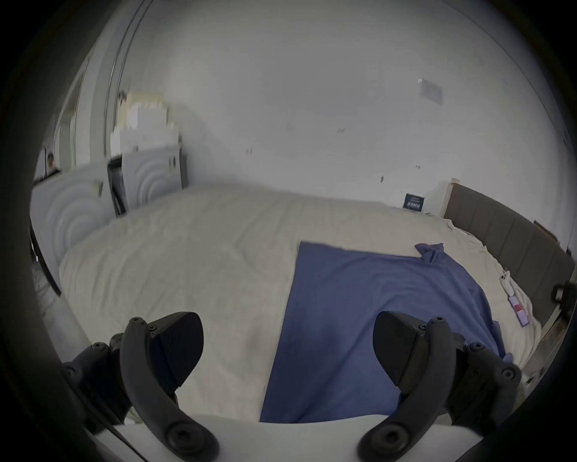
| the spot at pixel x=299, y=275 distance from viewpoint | 41.7 cm |
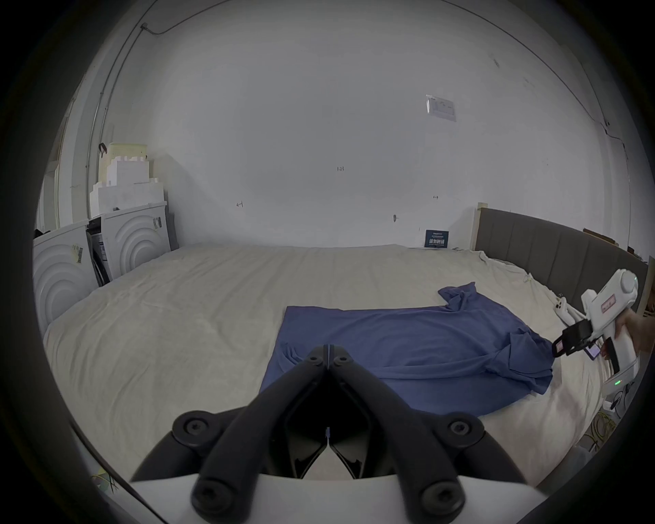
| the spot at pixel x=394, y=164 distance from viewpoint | 101.0 cm |
